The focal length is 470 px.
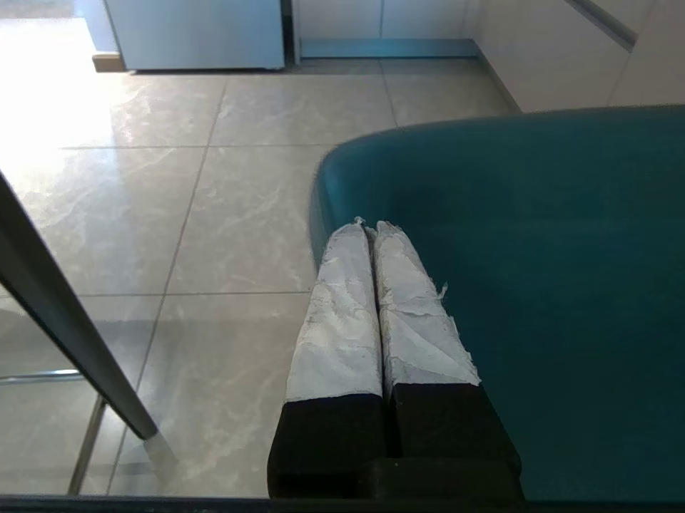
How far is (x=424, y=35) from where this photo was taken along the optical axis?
183.3 cm

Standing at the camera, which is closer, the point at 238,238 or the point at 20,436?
the point at 20,436

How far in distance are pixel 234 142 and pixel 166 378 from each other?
33.13 inches

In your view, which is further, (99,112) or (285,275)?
(99,112)

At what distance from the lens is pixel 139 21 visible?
1649 mm

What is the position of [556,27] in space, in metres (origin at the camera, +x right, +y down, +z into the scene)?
(0.558, -0.599, 1.217)

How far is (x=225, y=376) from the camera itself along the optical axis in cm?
87.0

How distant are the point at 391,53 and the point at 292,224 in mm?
1067

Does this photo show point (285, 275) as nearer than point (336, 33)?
Yes

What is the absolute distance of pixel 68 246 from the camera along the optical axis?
1103mm

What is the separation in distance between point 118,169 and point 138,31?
2.206ft

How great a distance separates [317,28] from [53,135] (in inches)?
40.59

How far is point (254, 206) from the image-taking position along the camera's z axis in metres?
1.235

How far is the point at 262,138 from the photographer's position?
4.831 feet

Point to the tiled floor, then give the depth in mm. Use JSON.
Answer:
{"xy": [239, 206], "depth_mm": 1233}

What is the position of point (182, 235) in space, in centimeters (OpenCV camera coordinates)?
(-40.5, -5.3, 114.5)

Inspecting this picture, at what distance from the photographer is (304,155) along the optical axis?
1.414 m

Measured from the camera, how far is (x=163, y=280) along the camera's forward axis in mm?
1040
